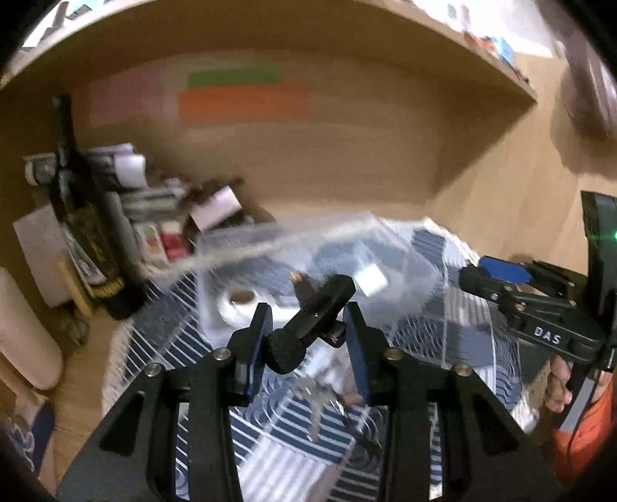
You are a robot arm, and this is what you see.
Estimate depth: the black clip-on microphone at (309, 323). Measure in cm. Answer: 12.0 cm
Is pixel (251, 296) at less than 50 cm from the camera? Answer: yes
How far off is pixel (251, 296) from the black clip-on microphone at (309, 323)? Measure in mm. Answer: 143 mm
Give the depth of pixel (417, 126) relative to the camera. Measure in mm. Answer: 392 mm
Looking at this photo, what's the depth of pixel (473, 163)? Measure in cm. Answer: 36.1 cm
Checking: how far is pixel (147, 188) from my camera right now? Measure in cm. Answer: 24.9 cm
